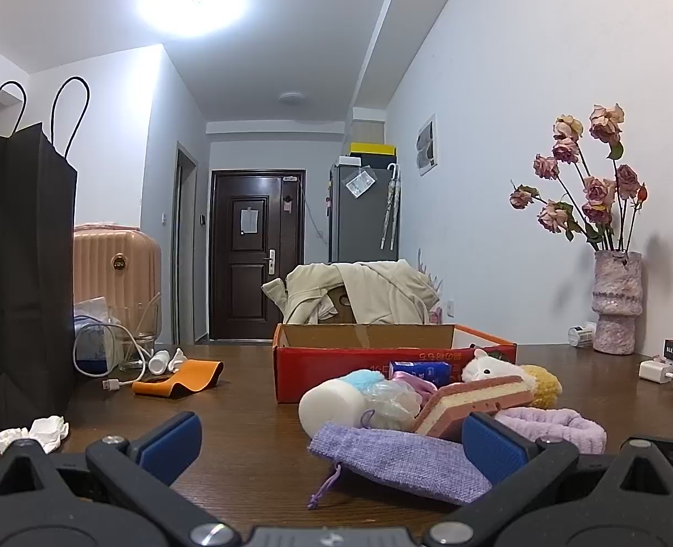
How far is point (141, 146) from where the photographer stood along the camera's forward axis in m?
2.717

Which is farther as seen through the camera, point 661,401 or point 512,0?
point 512,0

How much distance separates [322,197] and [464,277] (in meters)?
3.292

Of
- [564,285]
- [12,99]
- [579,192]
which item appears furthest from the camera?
[12,99]

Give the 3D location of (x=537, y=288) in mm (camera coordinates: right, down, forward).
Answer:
(705, 41, 1322)

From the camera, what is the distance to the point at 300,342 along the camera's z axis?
71.0cm

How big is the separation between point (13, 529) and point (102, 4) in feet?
10.332

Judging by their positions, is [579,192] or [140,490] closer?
[140,490]

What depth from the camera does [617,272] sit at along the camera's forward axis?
77.3 cm

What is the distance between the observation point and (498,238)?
1.628 metres

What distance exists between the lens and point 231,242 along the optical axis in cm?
495.6

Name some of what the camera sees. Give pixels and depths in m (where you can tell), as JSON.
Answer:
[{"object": "red cardboard box", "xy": [368, 364]}, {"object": "white roll", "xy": [331, 406], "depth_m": 0.362}, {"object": "tall black paper bag", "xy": [11, 289], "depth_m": 0.327}, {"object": "purple cloth pouch", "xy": [395, 462], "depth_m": 0.265}, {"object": "orange strap", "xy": [180, 379]}, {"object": "pink layered sponge cake", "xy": [472, 395], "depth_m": 0.326}]

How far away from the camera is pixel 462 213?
2022 mm

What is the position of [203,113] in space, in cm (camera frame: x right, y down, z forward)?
(-153.3, -189.7, 438.1)

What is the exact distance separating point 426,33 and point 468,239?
5.189ft

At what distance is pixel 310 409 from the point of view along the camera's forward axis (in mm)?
371

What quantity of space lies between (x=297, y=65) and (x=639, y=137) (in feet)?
10.356

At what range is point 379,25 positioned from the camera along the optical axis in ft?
8.057
